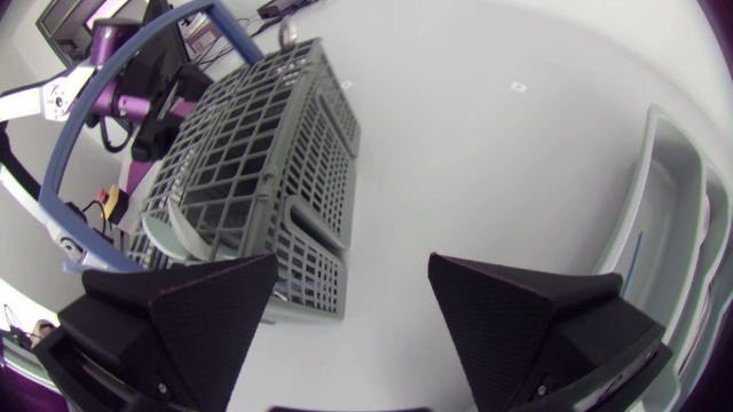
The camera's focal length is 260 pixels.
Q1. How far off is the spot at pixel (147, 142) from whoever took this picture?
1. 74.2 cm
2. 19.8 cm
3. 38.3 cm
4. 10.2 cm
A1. 2. 19.8 cm

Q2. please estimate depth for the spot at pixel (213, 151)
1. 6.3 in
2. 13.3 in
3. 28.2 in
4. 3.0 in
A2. 1. 6.3 in

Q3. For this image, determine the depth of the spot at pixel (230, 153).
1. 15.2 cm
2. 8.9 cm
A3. 1. 15.2 cm

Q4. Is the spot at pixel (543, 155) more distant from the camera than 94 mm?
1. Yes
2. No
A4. 1. Yes

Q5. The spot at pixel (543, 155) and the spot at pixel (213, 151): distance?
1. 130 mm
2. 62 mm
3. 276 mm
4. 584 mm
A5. 3. 276 mm

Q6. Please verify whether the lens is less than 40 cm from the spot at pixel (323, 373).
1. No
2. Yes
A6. 2. Yes

